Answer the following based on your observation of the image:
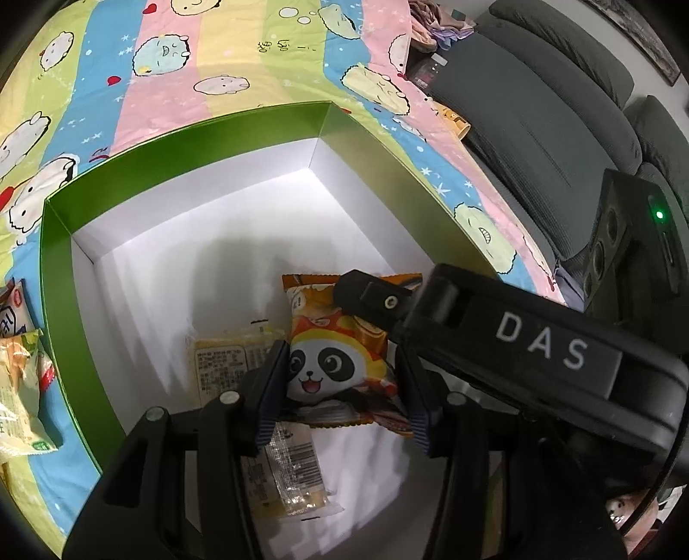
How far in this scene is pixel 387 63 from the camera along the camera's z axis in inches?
18.15

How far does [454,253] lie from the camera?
0.486 ft

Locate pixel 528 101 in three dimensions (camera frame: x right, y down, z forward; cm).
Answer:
(46.9, -46.3, 43.1)

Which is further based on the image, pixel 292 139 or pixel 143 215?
pixel 292 139

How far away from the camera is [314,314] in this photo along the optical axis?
11.4 centimetres

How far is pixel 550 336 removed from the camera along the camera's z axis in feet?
0.130

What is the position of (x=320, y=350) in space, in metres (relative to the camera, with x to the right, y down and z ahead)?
(-0.010, 0.027, 0.102)

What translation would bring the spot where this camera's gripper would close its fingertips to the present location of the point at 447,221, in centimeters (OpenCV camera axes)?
(5.9, -6.9, 1.1)

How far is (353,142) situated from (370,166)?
0.073 feet

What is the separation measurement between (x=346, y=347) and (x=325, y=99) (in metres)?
0.384

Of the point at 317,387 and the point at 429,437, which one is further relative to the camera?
the point at 317,387

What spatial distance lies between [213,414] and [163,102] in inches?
14.13

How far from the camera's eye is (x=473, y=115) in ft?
1.569

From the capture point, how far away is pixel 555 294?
38.7 cm

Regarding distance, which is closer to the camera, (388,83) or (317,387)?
(317,387)

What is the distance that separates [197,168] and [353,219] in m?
0.123

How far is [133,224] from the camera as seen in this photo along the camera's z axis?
129mm

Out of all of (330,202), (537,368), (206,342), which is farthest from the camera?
(330,202)

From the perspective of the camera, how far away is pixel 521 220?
487 millimetres

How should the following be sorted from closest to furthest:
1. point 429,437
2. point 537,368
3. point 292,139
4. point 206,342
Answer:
point 537,368 < point 429,437 < point 206,342 < point 292,139

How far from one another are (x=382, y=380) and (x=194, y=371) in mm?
93

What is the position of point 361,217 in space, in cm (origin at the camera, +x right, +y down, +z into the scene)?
(1.2, -4.9, 19.7)

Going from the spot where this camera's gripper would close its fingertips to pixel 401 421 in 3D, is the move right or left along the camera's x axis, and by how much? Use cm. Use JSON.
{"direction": "right", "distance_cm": 2.2}

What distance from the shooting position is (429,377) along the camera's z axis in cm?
8.7

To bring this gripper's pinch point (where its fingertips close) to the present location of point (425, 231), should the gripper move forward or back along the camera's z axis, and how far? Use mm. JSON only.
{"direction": "forward", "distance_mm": 26}

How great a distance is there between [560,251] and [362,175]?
629 millimetres

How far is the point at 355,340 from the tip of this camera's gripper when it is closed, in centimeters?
3.1
